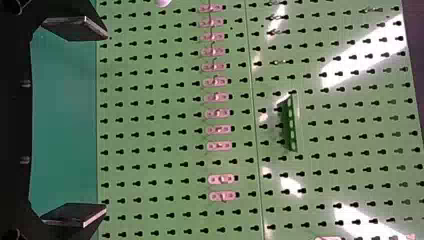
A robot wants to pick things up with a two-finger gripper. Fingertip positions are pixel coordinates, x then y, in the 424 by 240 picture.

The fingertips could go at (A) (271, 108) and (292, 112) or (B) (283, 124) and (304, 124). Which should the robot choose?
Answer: B

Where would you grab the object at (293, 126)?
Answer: [[282, 116], [303, 120]]

